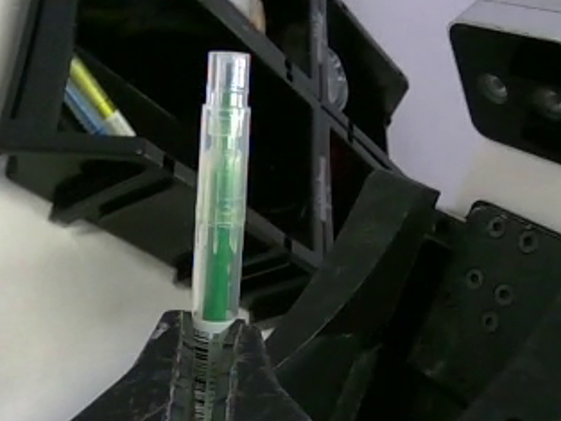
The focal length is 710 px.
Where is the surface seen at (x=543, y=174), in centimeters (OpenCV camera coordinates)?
(7.1, -0.9, 19.4)

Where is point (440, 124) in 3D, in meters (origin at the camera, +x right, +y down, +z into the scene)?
(0.164, -0.088, 0.748)

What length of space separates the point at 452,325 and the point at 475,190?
0.132ft

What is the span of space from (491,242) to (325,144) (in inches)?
9.79

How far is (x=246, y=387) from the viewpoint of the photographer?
10.1 centimetres

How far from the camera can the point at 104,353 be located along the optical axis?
1.109ft

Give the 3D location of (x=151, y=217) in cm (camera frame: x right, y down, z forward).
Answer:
(-6.3, 0.4, 34.2)

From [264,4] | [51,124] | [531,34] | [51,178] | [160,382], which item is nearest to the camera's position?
[160,382]

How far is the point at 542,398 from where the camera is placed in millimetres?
155

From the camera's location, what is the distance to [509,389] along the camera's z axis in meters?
0.159

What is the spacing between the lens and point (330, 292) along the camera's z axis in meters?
0.192

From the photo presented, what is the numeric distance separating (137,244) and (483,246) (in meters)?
0.222

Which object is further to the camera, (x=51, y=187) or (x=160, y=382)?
(x=51, y=187)

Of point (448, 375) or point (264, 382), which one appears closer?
point (264, 382)

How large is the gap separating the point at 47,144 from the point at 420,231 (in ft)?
0.546

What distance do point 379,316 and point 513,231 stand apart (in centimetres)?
4.2

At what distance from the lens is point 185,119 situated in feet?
1.460

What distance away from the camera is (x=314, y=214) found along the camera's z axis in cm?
40.2

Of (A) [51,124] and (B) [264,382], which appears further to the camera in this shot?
(A) [51,124]

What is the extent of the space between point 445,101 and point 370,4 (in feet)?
0.426

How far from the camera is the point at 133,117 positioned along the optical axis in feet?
1.349

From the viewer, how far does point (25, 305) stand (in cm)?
30.8

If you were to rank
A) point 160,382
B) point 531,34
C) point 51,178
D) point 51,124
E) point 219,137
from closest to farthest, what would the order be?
point 160,382
point 219,137
point 531,34
point 51,124
point 51,178
